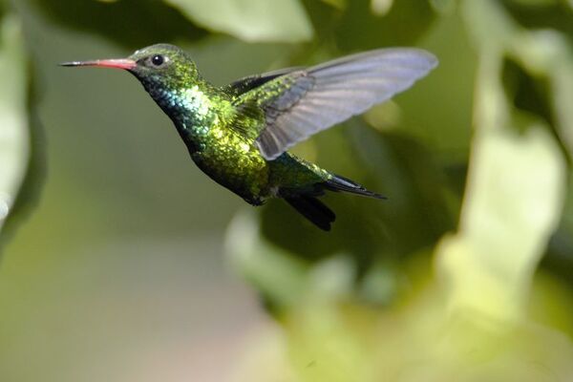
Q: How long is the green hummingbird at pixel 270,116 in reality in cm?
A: about 8.8 cm
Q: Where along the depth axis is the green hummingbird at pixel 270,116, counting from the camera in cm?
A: about 27.3 cm
